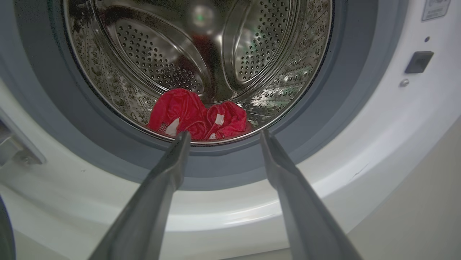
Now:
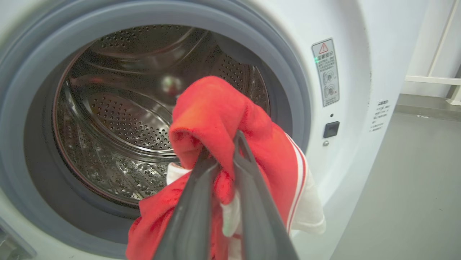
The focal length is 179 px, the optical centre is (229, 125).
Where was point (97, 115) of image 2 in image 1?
[123, 46]
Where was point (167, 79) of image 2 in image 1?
[198, 10]
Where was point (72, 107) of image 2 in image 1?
[97, 30]
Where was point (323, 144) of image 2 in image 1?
[400, 83]
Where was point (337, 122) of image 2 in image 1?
[430, 53]
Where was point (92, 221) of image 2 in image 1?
[107, 136]
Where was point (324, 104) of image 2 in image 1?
[423, 18]
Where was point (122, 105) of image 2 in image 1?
[149, 37]
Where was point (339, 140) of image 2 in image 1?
[424, 79]
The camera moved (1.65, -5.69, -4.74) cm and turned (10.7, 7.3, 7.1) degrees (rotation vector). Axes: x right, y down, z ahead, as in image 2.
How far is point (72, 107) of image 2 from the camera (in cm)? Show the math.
In image 1: (97, 30)
Lens distortion: small
Without the rotation = (97, 30) rotated by (-10.7, -7.3, -7.1) degrees = (60, 80)
Disparity in y = 80 - 107 = -27 px
Pixels from centre = 80 - 125 = -45 px
Depth = (focal length × move down - pixels from centre × move ahead) / disparity = (179 × (-5.69) - (-45) × (-4.74)) / (-27) = (-1018.51 - 213.3) / (-27) = -1231.81 / (-27) = 45.6 cm
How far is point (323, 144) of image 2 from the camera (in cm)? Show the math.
In image 1: (400, 83)
Lens distortion: too large to triangulate
Depth by eye ≈ 26.1 cm
